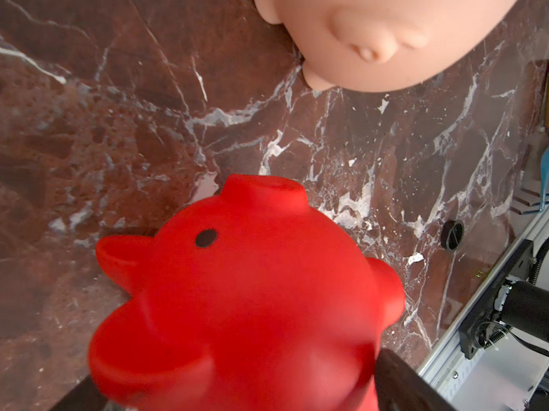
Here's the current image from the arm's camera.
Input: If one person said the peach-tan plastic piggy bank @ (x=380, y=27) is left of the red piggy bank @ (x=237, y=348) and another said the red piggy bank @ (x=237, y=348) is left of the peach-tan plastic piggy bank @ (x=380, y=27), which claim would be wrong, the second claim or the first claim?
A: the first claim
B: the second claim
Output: A
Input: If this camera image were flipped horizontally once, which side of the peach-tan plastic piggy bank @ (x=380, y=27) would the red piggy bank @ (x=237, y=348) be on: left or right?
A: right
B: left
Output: A
